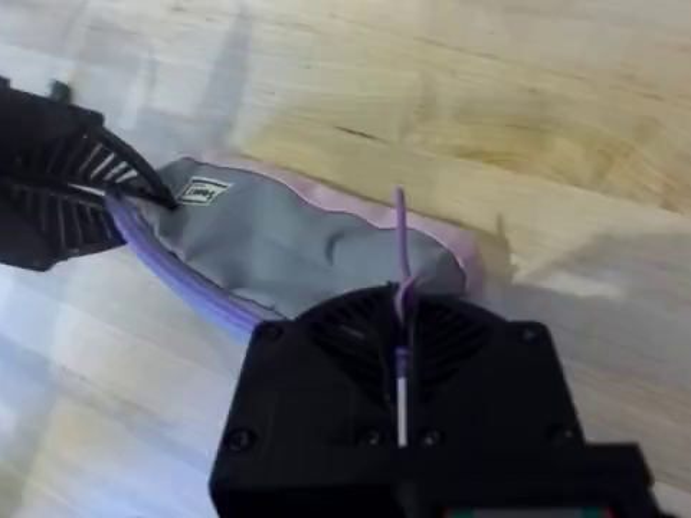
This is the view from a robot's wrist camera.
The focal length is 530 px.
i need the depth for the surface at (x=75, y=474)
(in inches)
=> 16.6in
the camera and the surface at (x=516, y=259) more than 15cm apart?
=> yep
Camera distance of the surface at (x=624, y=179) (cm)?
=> 27.4cm
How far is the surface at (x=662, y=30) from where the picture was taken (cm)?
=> 26.8cm
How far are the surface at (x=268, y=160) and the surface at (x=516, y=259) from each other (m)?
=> 0.178m
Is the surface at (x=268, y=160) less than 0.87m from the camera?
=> yep
